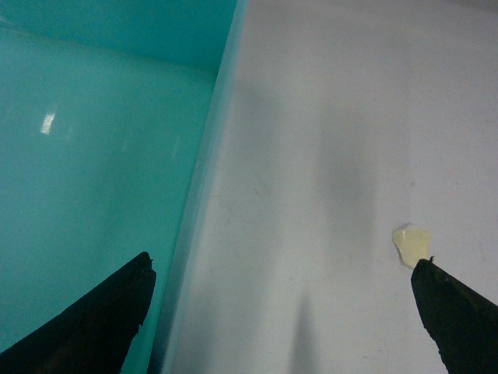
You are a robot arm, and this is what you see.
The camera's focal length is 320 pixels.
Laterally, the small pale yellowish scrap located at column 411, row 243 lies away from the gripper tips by 0.086 m right.
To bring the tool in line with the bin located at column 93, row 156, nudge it left.
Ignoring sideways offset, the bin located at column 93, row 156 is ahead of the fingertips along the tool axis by 0.102 m.
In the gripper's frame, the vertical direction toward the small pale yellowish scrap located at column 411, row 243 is down.
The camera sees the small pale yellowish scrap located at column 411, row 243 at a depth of 0.193 m.
